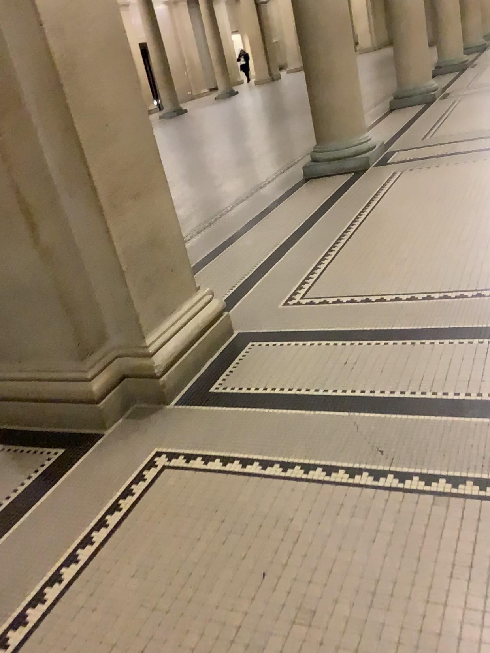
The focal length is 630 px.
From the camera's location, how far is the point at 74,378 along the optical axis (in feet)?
8.99

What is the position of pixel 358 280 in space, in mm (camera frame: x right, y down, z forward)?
(660, -266, 3654)

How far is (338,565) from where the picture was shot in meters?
1.74

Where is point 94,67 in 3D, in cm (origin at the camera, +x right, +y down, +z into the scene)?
(-61, -106, 257)

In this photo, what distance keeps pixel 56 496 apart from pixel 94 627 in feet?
2.35

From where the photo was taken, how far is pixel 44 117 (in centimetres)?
251

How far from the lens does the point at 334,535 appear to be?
1845 mm

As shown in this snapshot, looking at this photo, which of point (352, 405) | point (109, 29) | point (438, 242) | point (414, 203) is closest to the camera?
point (352, 405)

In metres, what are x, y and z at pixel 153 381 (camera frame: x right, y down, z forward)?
(-0.42, 0.25, 2.89)

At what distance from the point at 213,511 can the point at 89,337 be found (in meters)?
1.10

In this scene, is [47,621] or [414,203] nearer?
[47,621]

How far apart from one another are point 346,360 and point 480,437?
823 millimetres

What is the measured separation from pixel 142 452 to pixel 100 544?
0.51 meters

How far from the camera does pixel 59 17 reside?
2.40 meters

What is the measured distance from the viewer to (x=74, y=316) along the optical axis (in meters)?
2.74

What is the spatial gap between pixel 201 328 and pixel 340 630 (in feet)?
6.10

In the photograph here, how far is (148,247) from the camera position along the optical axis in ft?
9.60

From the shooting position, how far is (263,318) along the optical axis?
3431 millimetres

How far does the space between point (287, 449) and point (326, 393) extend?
38 cm

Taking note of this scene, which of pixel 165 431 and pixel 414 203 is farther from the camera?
pixel 414 203

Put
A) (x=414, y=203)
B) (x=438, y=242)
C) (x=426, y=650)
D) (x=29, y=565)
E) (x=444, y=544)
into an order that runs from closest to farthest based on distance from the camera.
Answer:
(x=426, y=650) < (x=444, y=544) < (x=29, y=565) < (x=438, y=242) < (x=414, y=203)

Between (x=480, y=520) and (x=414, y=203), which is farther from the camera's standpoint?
(x=414, y=203)

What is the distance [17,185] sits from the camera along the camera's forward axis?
250cm
